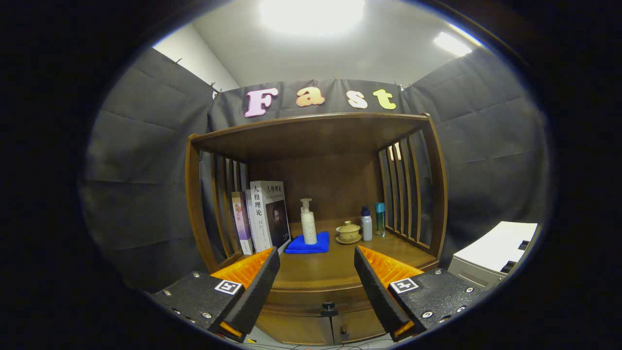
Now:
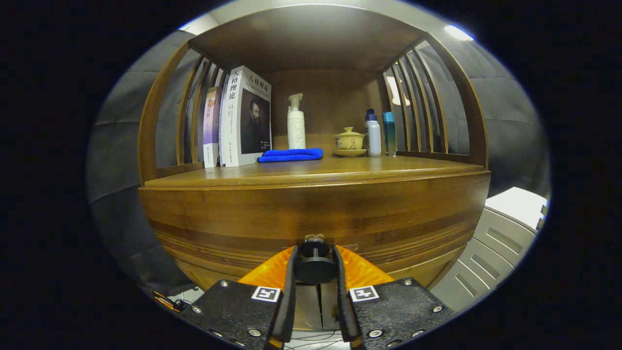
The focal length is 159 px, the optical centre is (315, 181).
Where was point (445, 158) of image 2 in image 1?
[415, 245]
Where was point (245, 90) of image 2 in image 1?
[267, 204]
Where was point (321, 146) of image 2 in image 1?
[327, 230]
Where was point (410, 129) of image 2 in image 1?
[397, 213]
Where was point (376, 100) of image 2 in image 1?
[372, 182]
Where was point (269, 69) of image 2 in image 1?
[278, 158]
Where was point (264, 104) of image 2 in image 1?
[280, 205]
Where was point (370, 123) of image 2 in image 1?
[364, 219]
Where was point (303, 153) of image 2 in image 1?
[316, 248]
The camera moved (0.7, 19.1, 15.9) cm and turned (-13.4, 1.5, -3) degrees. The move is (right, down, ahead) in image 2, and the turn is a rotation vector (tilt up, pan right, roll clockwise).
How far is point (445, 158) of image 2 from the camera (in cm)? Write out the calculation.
In image 1: (415, 245)
Lens distortion: too large to triangulate
Depth ≈ 23.4 cm
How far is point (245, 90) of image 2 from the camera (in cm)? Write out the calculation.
In image 1: (267, 204)
Lens distortion: too large to triangulate
Depth ≈ 26.4 cm
